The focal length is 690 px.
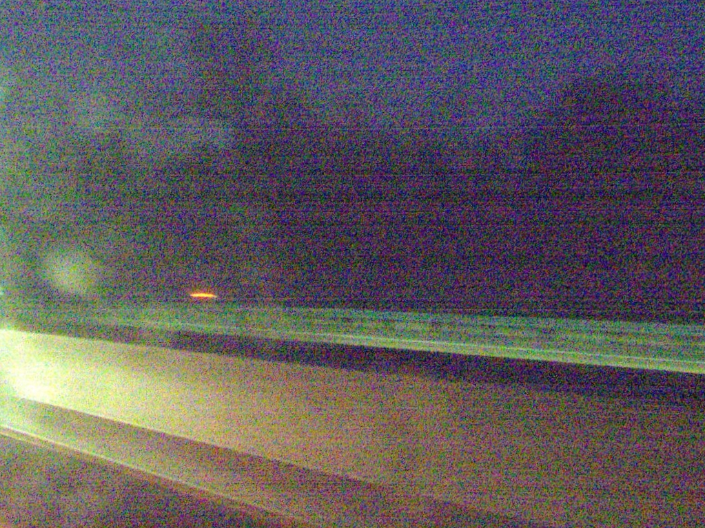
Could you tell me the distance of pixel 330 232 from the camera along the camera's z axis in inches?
1495

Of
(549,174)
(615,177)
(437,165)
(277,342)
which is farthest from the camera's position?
(549,174)

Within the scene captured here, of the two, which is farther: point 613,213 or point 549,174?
point 549,174

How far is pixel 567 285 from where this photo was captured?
3994 cm

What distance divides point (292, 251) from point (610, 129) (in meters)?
20.8

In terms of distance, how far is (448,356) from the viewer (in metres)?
5.37

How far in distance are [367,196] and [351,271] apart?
13.4 ft

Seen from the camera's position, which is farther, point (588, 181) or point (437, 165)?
point (437, 165)

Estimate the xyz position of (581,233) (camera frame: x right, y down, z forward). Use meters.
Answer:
(12.50, -1.64, 38.94)

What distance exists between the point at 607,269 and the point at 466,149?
9.36m

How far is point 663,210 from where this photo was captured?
28053 mm

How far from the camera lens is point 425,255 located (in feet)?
143

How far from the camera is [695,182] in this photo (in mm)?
25486

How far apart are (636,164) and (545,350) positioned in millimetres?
22693

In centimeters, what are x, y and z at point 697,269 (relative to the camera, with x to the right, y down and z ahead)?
(1403, 21, 2942)

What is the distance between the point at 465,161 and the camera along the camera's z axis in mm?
35439

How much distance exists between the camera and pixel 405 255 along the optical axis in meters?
44.2

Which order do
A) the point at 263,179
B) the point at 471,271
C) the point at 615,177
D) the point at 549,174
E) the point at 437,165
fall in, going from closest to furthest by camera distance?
1. the point at 615,177
2. the point at 471,271
3. the point at 437,165
4. the point at 263,179
5. the point at 549,174

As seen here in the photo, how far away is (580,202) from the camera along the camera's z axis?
2770cm

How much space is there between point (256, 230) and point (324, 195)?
12.7 m

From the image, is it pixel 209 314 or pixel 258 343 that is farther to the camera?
pixel 209 314

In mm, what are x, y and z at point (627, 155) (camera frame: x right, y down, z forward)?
(9971, -3858, 25980)

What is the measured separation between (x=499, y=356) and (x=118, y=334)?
413 centimetres
